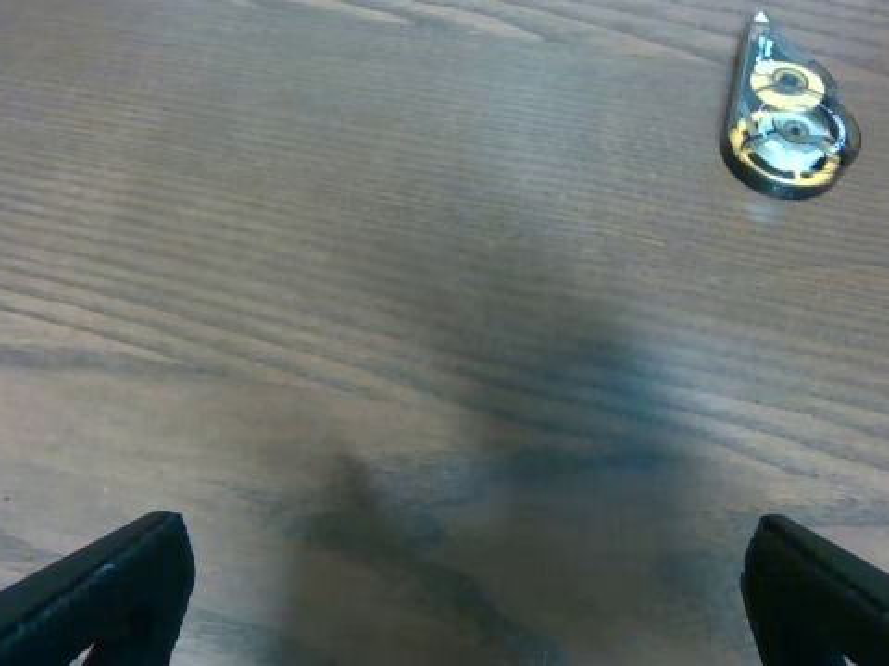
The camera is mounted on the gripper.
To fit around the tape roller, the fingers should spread 5.6 cm.
